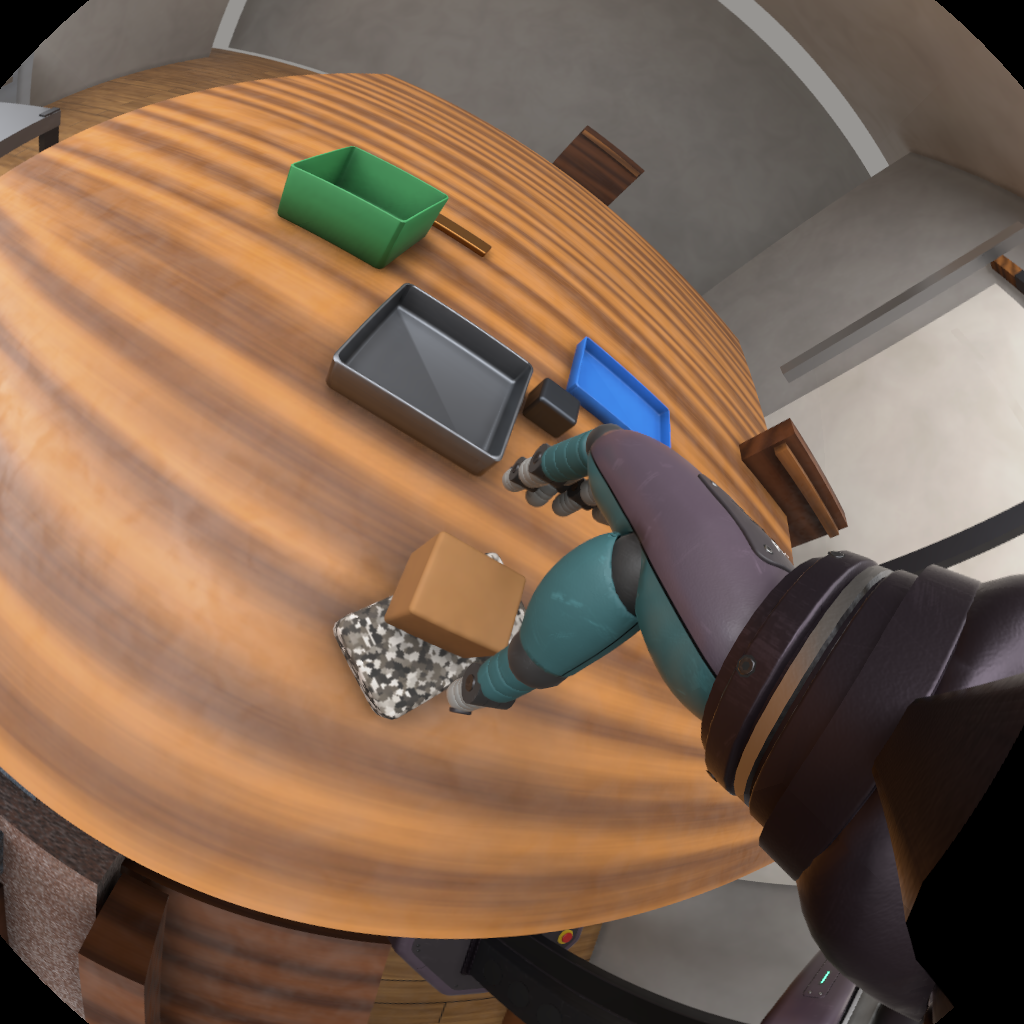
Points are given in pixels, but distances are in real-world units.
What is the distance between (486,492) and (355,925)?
367mm

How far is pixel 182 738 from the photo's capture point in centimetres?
15.3

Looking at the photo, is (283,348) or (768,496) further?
(768,496)

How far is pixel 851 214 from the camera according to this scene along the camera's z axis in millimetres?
1346

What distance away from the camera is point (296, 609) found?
22.7 cm

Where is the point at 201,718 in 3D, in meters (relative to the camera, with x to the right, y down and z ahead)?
(-0.186, 0.123, 0.166)

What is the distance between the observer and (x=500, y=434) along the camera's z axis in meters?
0.355

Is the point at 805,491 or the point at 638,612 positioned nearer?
the point at 638,612

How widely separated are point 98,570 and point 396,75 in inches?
187.71

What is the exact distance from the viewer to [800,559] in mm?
1091

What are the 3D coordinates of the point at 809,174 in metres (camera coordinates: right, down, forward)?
(2.763, -3.134, 2.005)

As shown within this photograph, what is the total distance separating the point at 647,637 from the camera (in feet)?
0.277

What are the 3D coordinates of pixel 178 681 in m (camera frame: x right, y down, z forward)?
(-0.200, 0.101, 0.165)

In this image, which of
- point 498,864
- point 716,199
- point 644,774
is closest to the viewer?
point 498,864

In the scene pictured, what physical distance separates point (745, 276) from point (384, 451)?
2999mm

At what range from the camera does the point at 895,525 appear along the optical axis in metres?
0.815

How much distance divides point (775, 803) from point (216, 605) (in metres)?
0.274

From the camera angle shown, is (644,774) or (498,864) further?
(644,774)

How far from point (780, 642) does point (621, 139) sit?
13.951 ft

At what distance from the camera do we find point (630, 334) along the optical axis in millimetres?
663

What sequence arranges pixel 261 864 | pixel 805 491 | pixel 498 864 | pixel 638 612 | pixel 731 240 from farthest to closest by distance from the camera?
pixel 731 240 > pixel 805 491 > pixel 498 864 > pixel 261 864 > pixel 638 612

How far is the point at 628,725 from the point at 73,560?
47.7 centimetres

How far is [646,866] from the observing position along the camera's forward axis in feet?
0.952
